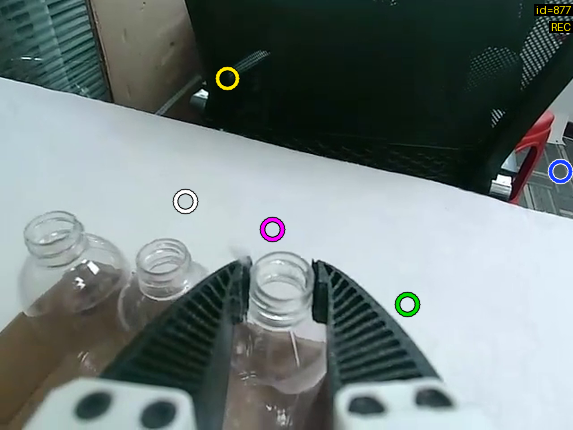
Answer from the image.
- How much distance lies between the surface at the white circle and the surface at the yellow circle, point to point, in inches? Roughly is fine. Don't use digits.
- Twelve inches
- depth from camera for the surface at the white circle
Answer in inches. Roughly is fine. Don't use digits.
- Thirteen inches
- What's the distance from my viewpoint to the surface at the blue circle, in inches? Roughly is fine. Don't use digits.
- Sixty-nine inches
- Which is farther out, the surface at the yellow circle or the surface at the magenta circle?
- The surface at the yellow circle
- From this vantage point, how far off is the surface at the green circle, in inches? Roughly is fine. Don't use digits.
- Eleven inches
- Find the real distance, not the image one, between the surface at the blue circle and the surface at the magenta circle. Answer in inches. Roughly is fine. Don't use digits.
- Seventy-three inches
